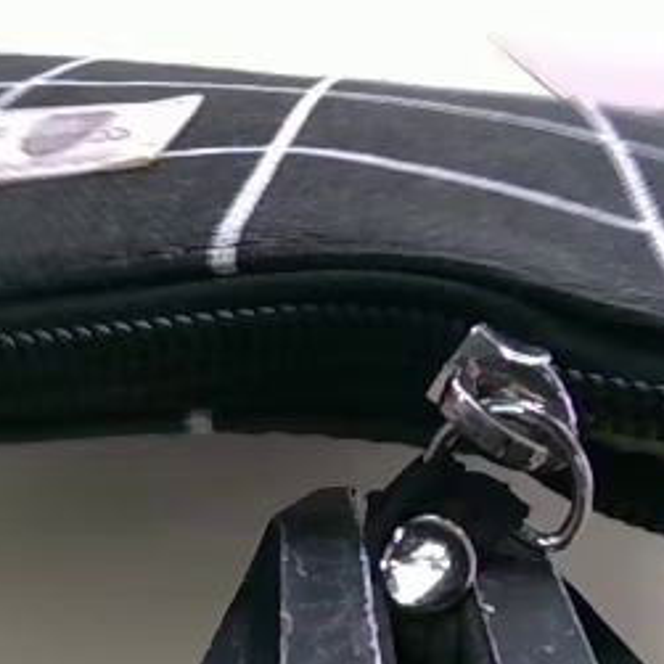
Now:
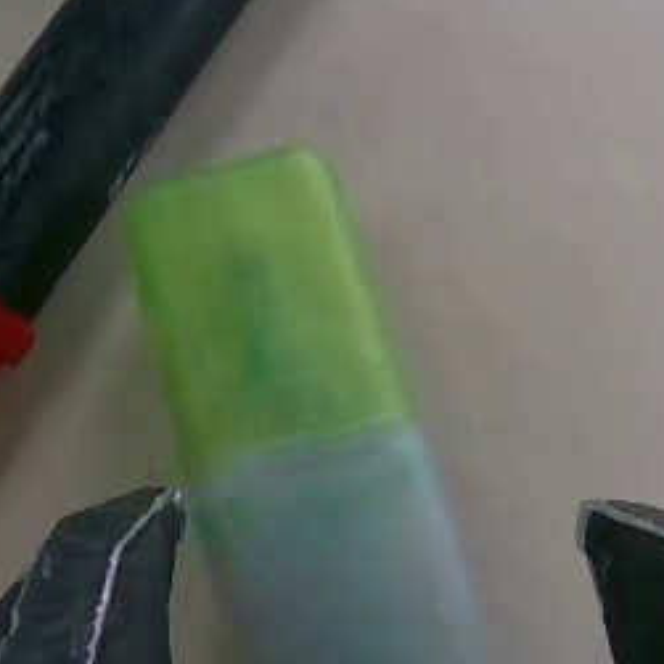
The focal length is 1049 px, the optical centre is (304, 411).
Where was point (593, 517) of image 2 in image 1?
on the gripper
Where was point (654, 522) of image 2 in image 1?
on the gripper
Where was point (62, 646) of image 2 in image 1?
on the gripper
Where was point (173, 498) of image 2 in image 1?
moved
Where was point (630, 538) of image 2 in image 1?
on the gripper
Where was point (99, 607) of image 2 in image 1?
on the gripper
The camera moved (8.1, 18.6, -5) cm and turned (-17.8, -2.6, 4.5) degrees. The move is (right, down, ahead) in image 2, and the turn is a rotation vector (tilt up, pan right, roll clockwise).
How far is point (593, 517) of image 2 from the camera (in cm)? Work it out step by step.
Same point in image 1: it moves with the camera, so can't triangulate
Estimated depth ≈ 9.7 cm
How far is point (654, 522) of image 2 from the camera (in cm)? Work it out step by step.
Same point in image 1: it moves with the camera, so can't triangulate
Estimated depth ≈ 8.8 cm
